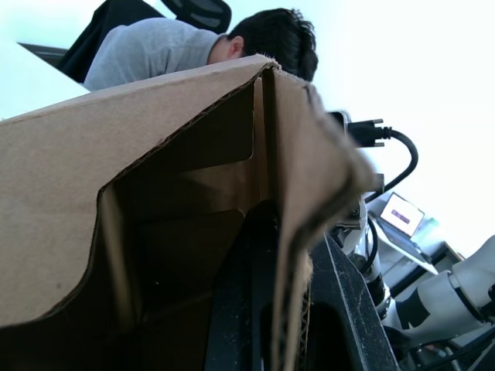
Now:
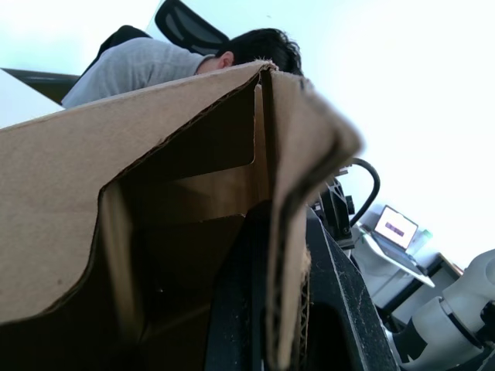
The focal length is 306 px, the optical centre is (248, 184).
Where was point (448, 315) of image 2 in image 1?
[455, 289]
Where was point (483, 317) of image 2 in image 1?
[490, 293]
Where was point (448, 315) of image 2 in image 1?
[454, 289]
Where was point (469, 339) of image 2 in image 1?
[472, 313]
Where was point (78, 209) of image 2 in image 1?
on the gripper
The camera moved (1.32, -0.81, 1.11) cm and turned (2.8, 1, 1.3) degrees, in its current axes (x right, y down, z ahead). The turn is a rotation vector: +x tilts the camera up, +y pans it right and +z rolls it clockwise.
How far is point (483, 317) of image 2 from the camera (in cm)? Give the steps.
Match in image 1: (490, 293)
Lens distortion: too large to triangulate
Depth ≈ 29.6 cm
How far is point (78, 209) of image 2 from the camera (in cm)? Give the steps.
Match in image 1: it moves with the camera, so can't triangulate
Depth ≈ 5.7 cm
